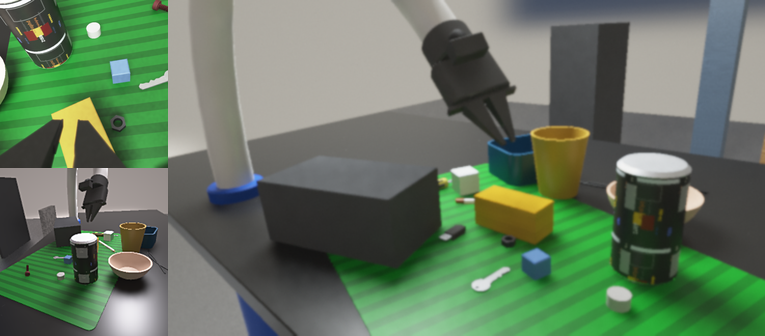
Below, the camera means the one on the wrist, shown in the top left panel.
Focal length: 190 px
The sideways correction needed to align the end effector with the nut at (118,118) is 4 centimeters right.
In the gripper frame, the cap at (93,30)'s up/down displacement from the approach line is 5 centimeters up.
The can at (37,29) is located 14 centimeters from the end effector's fingertips.
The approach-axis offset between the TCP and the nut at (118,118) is 10 centimeters.
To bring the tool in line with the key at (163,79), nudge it right.
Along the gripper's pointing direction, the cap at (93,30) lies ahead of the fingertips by 20 centimeters.
